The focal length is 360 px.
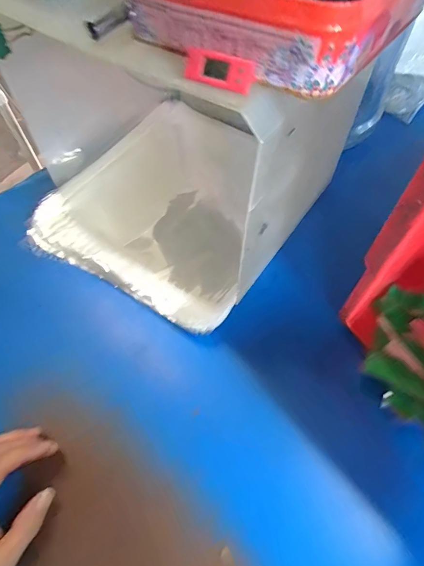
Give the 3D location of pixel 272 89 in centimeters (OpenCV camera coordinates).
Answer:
(4.4, -14.3, 25.5)

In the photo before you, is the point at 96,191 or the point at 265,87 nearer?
the point at 265,87

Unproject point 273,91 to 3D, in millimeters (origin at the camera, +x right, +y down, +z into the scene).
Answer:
(45, -142, 255)

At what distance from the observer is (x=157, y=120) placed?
2.065 ft

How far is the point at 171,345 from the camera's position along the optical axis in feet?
1.542

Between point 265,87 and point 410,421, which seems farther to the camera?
point 410,421

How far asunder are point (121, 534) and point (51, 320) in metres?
0.339

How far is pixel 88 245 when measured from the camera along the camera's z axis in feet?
1.652

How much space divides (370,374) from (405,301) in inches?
4.46

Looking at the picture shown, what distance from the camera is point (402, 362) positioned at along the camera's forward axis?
16.26 inches

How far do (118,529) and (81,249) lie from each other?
33.3 cm

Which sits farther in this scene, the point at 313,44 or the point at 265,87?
the point at 265,87

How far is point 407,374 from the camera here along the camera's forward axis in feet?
1.332

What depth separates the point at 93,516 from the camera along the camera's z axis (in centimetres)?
38.2

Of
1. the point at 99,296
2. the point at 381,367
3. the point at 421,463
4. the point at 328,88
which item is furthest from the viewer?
the point at 99,296

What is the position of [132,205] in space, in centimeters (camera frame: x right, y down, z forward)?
(-14.2, -14.1, 62.8)

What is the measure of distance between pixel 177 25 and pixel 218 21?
0.040 m

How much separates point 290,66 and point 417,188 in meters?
0.128

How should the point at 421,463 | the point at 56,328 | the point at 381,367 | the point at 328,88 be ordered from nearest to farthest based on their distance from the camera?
1. the point at 328,88
2. the point at 421,463
3. the point at 381,367
4. the point at 56,328

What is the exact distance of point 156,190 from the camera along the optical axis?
650 millimetres

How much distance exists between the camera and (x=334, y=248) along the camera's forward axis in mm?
486

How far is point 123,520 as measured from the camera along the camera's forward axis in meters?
0.386

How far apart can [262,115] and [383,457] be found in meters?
0.354
